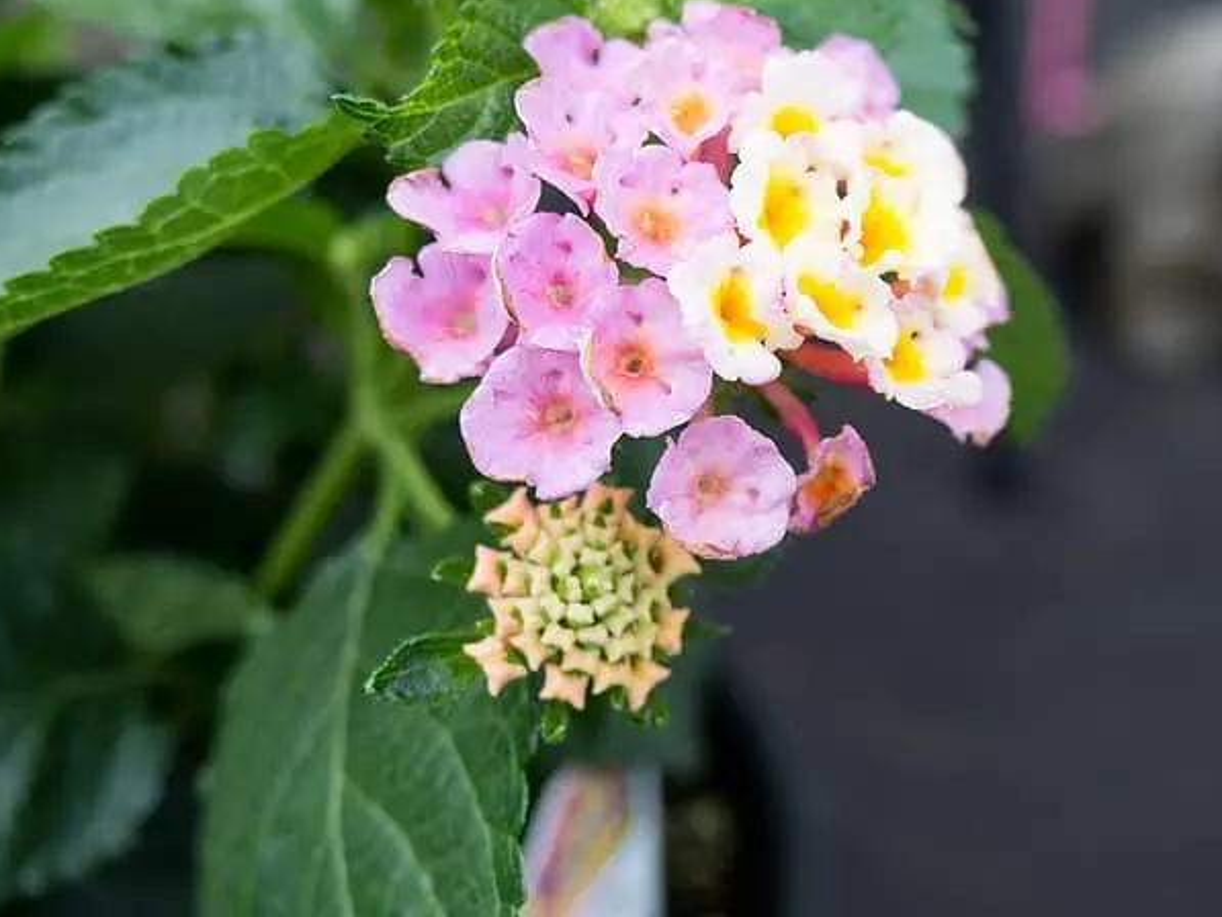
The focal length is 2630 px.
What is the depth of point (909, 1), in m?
0.184
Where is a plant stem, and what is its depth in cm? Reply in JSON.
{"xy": [310, 512], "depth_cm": 21.3}
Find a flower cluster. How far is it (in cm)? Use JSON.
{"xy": [699, 271], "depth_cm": 15.4}
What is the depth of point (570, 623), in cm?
15.8
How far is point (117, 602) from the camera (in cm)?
21.4
